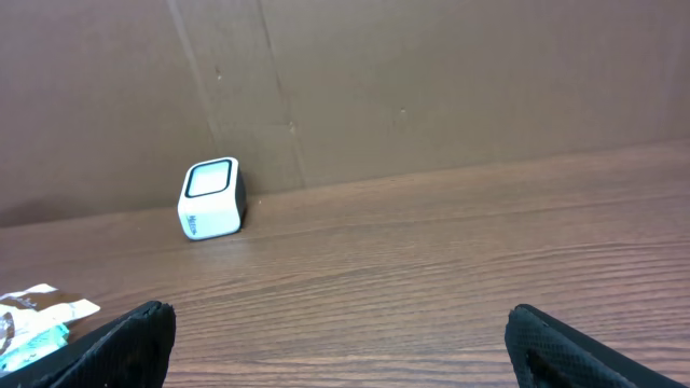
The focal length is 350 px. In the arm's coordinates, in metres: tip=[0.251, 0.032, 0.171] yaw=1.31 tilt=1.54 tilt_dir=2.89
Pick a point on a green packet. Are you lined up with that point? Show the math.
Green packet: pixel (49, 341)
Spot straight below the gripper: below the image
Error right in the image: about -0.320 m
Error up in the image: about 0.164 m
Image right, in the arm's axes = (cos(yaw), sin(yaw)) = (cos(1.31), sin(1.31)) = (0.258, 0.966)
Image up, in the arm's axes = (-sin(yaw), cos(yaw)) = (-0.966, 0.258)
Move = error right * image right + error up * image up = -0.320 * (0.258, 0.966) + 0.164 * (-0.966, 0.258) = (-0.241, -0.267) m
Target = tip + move = (0.251, 0.032) + (-0.241, -0.267) = (0.010, -0.235) m
Distance to move = sqrt((-0.241)^2 + (-0.267)^2) = 0.360 m
Lined up (within 0.02 m)? 0.360 >= 0.02, so no
